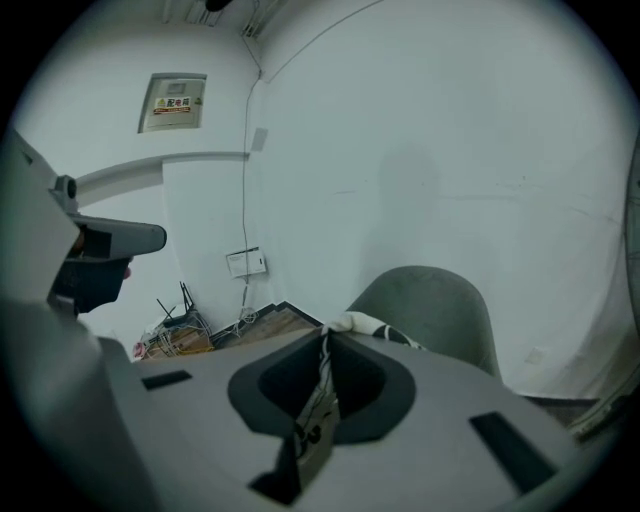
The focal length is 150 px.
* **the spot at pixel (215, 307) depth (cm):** 108
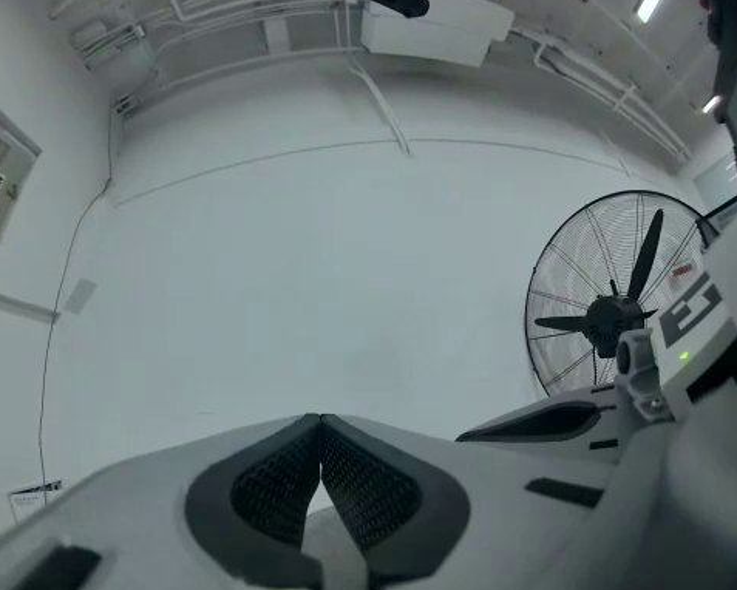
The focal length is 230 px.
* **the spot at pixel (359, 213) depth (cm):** 99
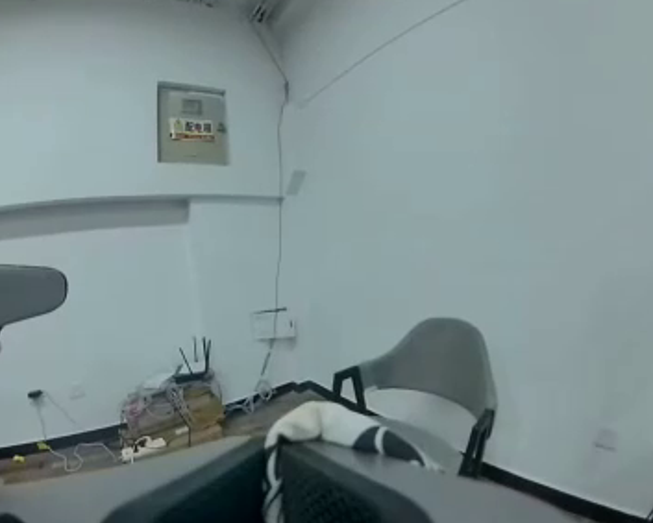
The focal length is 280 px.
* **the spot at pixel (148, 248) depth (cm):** 154
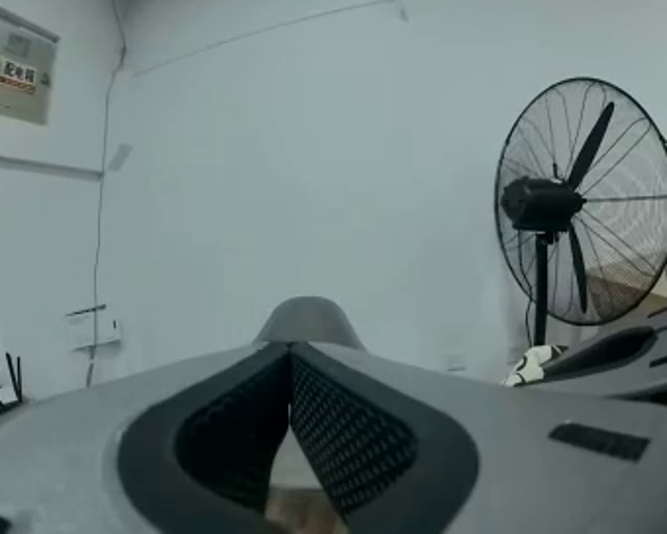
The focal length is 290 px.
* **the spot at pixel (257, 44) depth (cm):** 128
